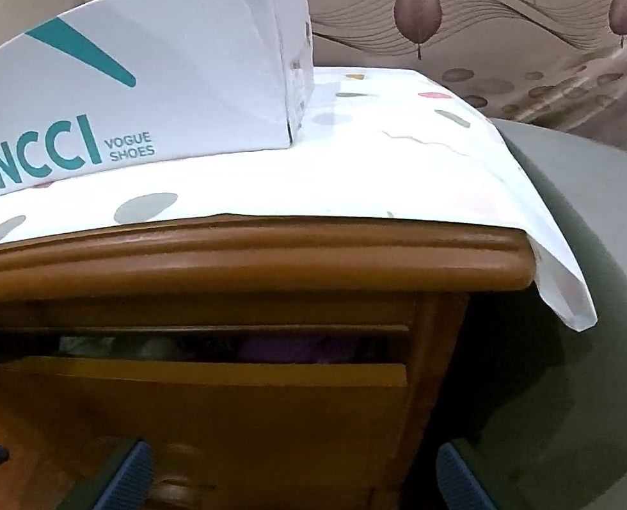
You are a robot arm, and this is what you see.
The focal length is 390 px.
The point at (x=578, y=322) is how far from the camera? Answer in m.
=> 0.176 m.
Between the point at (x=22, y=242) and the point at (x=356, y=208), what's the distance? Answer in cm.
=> 17.0 cm.
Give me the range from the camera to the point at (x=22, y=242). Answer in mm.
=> 167 mm.
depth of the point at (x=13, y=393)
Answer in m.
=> 0.239 m.
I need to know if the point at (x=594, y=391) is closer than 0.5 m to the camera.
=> Yep.
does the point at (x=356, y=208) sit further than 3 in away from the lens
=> Yep.
